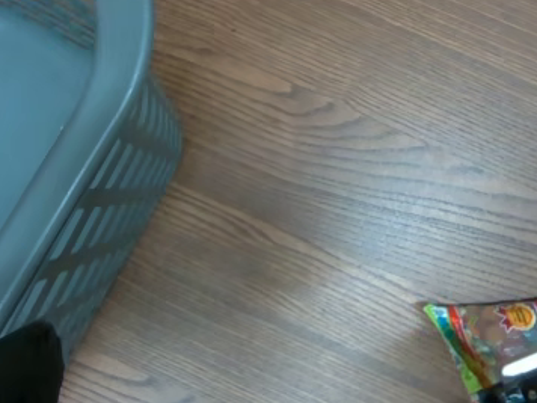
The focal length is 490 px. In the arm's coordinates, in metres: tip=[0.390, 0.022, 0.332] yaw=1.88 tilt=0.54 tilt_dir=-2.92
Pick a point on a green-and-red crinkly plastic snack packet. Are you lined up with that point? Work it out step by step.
Green-and-red crinkly plastic snack packet: at (497, 332)
Spot straight below the gripper: (294, 246)
Gap right in the image ~ 0.177 m
Gap up in the image ~ -0.072 m
Image right, in the arm's axes = (cos(yaw), sin(yaw)) = (cos(1.88), sin(1.88)) = (-0.304, 0.953)
Image up, in the arm's axes = (-sin(yaw), cos(yaw)) = (-0.953, -0.304)
Move = gap right * image right + gap up * image up = 0.177 * (-0.304, 0.953) + (-0.072) * (-0.953, -0.304) = (0.015, 0.191) m
Goal = tip + move = (0.390, 0.022) + (0.015, 0.191) = (0.405, 0.213) m
Length of the move = sqrt(0.015**2 + 0.191**2) = 0.192 m
Lined up (within 0.02 m)? 0.192 >= 0.02, so no
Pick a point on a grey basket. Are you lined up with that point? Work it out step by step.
Grey basket: at (3, 132)
Spot straight below the gripper: (294, 246)
Gap right in the image ~ -0.259 m
Gap up in the image ~ 0.100 m
Image right, in the arm's axes = (cos(yaw), sin(yaw)) = (cos(1.88), sin(1.88)) = (-0.304, 0.953)
Image up, in the arm's axes = (-sin(yaw), cos(yaw)) = (-0.953, -0.304)
Move = gap right * image right + gap up * image up = -0.259 * (-0.304, 0.953) + 0.100 * (-0.953, -0.304) = (-0.017, -0.277) m
Goal = tip + move = (0.390, 0.022) + (-0.017, -0.277) = (0.373, -0.255) m
Length of the move = sqrt((-0.017)**2 + (-0.277)**2) = 0.278 m
Lined up (within 0.02 m)? 0.278 >= 0.02, so no
